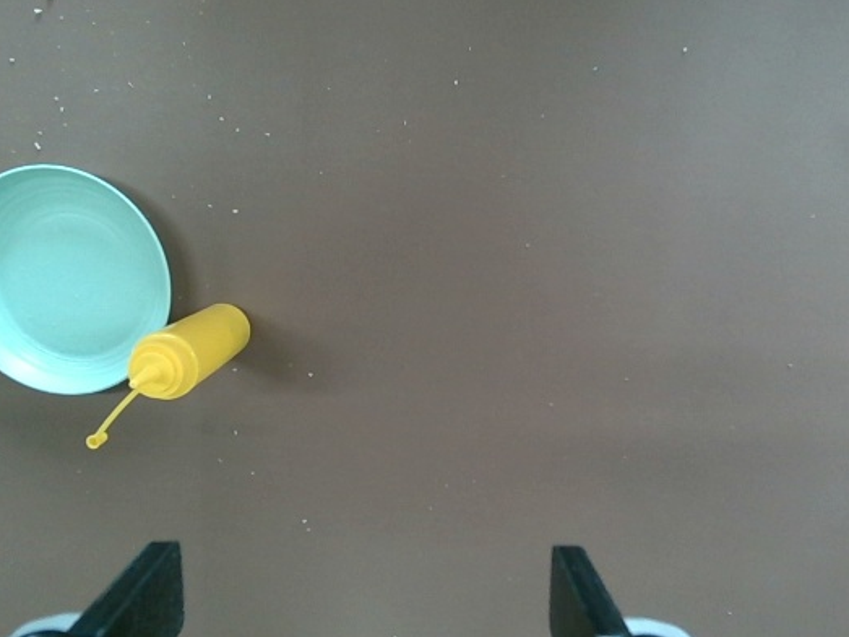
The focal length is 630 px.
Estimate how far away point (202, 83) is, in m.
0.52
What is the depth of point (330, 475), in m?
0.59
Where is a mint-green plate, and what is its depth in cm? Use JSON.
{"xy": [56, 262], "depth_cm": 55.4}
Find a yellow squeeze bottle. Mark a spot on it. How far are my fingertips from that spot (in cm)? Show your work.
Where the fingertips would meet: pixel (373, 560), depth ≈ 16.4 cm
Yellow squeeze bottle: pixel (181, 353), depth ≈ 41.5 cm
Ahead = object depth - fingertip depth = 41.5 - 16.4 = 25.1 cm
Right of the fingertips ≈ -14.4 cm
Down from the fingertips ≈ -4.5 cm
Total distance = √(ahead² + right² + down²) = √(25.1² + (-14.4)² + (-4.5)²) = 29.3 cm
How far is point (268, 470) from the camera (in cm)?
59.1
